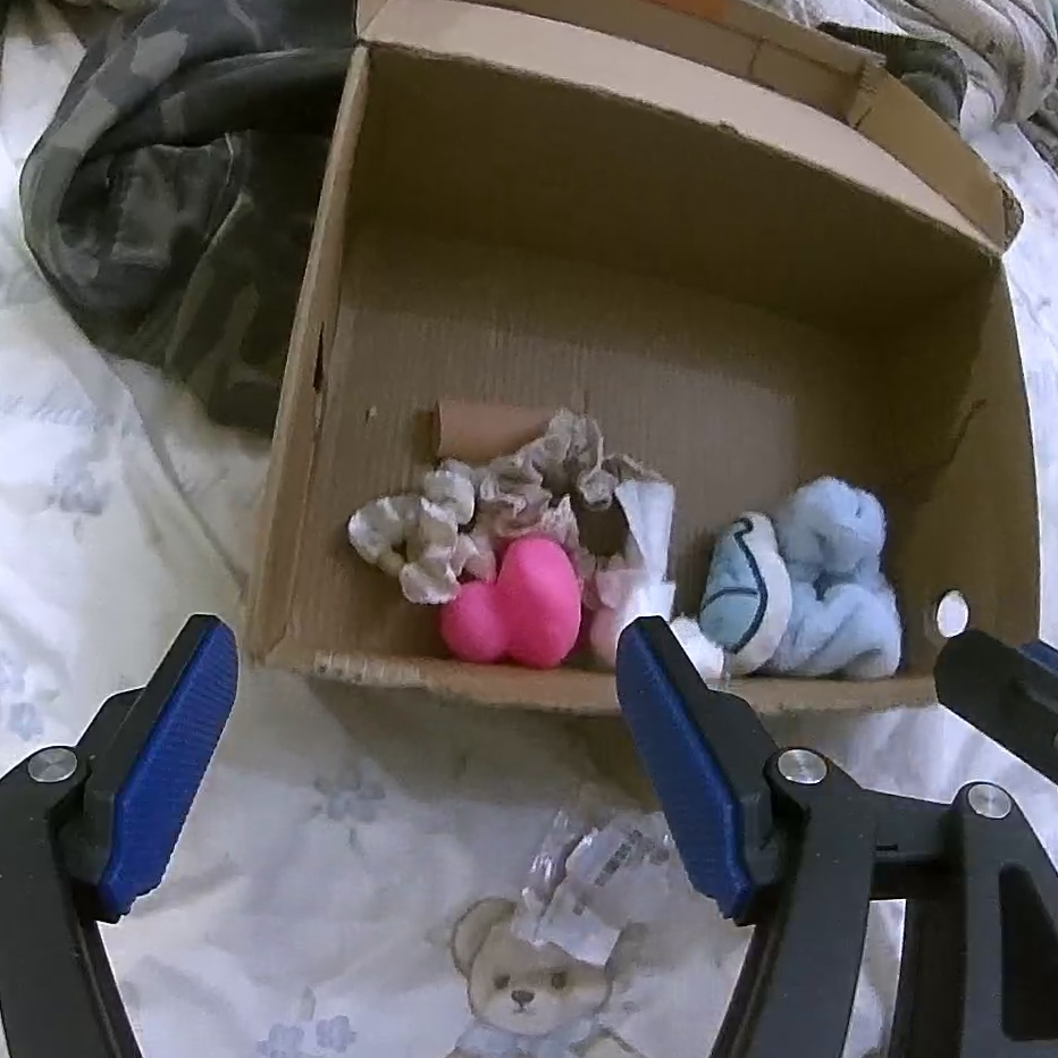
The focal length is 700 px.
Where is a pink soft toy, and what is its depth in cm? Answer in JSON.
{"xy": [525, 618], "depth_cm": 22.0}
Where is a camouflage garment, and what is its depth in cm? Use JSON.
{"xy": [171, 182], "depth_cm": 26.0}
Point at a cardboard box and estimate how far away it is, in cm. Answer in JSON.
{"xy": [645, 202], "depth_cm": 25.3}
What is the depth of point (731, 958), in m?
0.199
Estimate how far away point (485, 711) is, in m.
0.233
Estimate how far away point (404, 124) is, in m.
0.227
